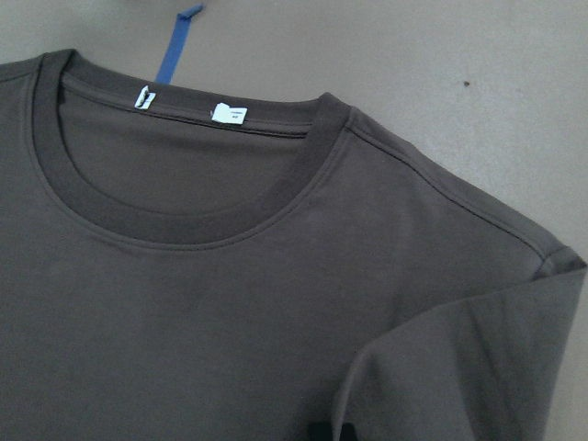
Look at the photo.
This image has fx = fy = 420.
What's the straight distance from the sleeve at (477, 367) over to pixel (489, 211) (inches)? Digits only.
3.3
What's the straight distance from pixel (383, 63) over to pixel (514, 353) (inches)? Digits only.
7.0
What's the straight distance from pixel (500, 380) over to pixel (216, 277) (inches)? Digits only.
5.7
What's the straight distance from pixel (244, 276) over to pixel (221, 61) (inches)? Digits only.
5.5
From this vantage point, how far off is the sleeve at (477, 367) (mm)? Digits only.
194
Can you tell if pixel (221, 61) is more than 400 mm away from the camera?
no
